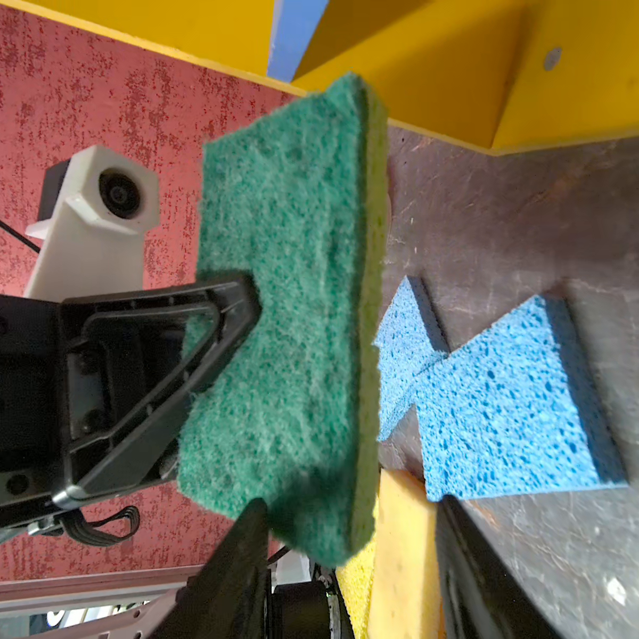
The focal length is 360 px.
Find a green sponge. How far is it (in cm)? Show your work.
Location: (280, 431)
Edges: (275, 535), (291, 104)
Size in pixels = sqrt((291 - 275)**2 + (535 - 104)**2) = 431 px
Actual size ~ 11.1 cm
Depth = focal length * actual size / size in pixels = 360 * 11.1 / 431 = 9.3 cm
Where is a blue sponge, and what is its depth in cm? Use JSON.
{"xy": [514, 429], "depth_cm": 16.8}
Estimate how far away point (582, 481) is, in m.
0.134
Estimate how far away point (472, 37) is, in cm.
19.5
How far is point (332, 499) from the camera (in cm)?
8.6
